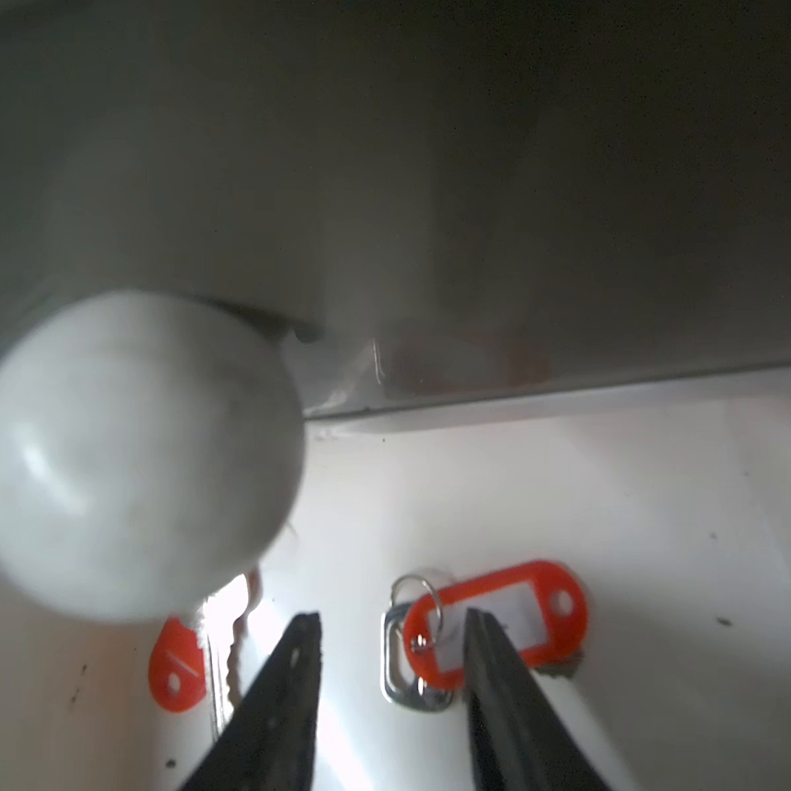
how far is the hand from the red-tagged key at [532, 597] at the finger tips
a. 2.5 centimeters
b. 1.3 centimeters
c. 4.8 centimeters
-> c.
